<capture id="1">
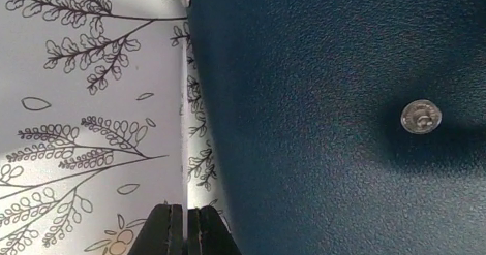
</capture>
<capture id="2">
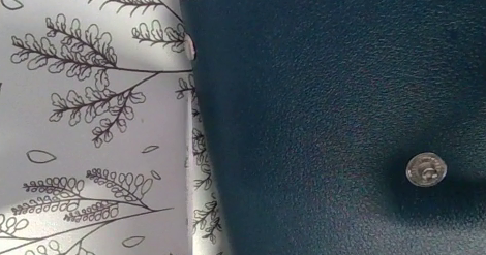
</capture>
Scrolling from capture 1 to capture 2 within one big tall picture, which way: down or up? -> up
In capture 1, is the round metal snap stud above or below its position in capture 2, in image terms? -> above
